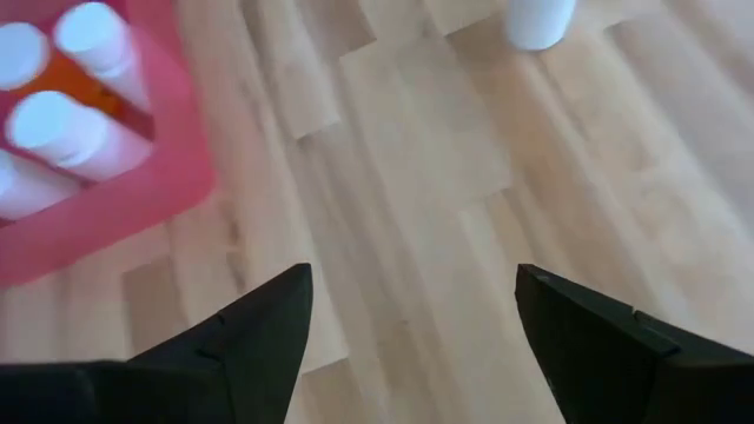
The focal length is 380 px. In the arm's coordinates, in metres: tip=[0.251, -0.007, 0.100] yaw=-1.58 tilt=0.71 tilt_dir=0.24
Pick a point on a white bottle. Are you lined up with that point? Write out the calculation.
White bottle: pixel (64, 130)
Spot straight below the gripper: (444, 308)
Offset right in the picture ≈ -0.199 m
Offset up in the picture ≈ 0.092 m
Picture right, in the arm's axes = (cos(yaw), sin(yaw)) = (cos(-1.58), sin(-1.58)) = (-0.009, -1.000)
Picture up, in the arm's axes = (-sin(yaw), cos(yaw)) = (1.000, -0.009)
Move = offset right × picture right + offset up × picture up = -0.199 × (-0.009, -1.000) + 0.092 × (1.000, -0.009) = (0.094, 0.198) m
Goal = tip + move = (0.251, -0.007) + (0.094, 0.198) = (0.345, 0.191) m
Length of the move = √(0.094² + 0.198²) = 0.219 m
Lined up (within 0.02 m)? 0.219 ≥ 0.02, so no
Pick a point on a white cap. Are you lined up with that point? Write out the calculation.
White cap: pixel (25, 48)
Spot straight below the gripper: (444, 308)
Offset right in the picture ≈ -0.239 m
Offset up in the picture ≈ 0.150 m
Picture right, in the arm's axes = (cos(yaw), sin(yaw)) = (cos(-1.58), sin(-1.58)) = (-0.009, -1.000)
Picture up, in the arm's axes = (-sin(yaw), cos(yaw)) = (1.000, -0.009)
Move = offset right × picture right + offset up × picture up = -0.239 × (-0.009, -1.000) + 0.150 × (1.000, -0.009) = (0.152, 0.238) m
Goal = tip + move = (0.251, -0.007) + (0.152, 0.238) = (0.403, 0.231) m
Length of the move = √(0.152² + 0.238²) = 0.282 m
Lined up (within 0.02 m)? 0.282 ≥ 0.02, so no
